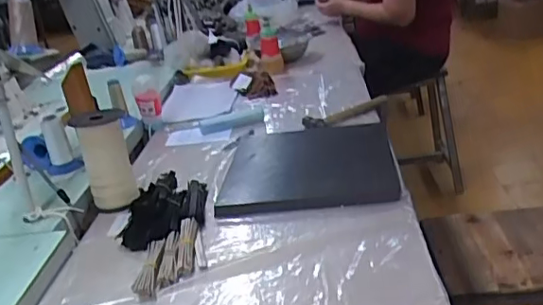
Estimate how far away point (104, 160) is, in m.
0.95
